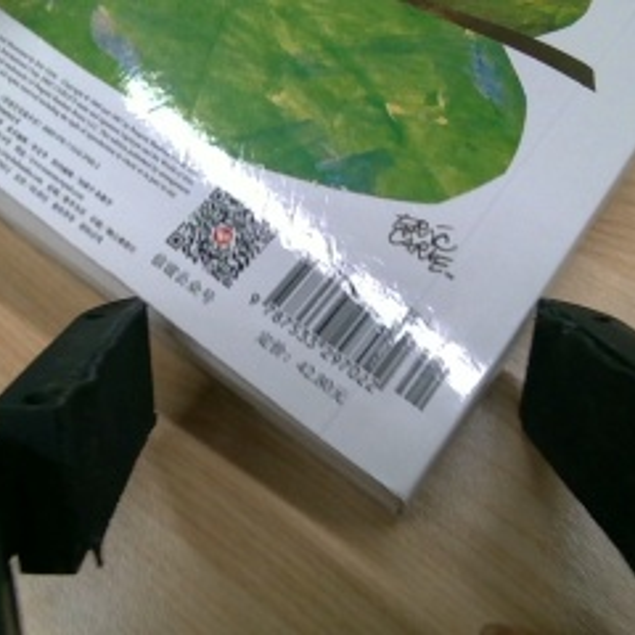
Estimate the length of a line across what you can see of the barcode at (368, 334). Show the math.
Actual size ≈ 3.2 cm
Opposite edges: (286, 274), (438, 385)
Size in the image = √((438 - 286)² + (385 - 274)²) = 188 px
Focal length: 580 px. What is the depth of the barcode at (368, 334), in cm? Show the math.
Depth = focal length × actual size / size in the image = 580 × 3.2 / 188 = 9.9 cm
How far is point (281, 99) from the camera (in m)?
0.12
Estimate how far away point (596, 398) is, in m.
0.07
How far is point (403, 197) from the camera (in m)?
0.11
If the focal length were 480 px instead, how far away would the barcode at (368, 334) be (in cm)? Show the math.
Depth = focal length × actual size / size in the image = 480 × 3.2 / 188 = 8.2 cm
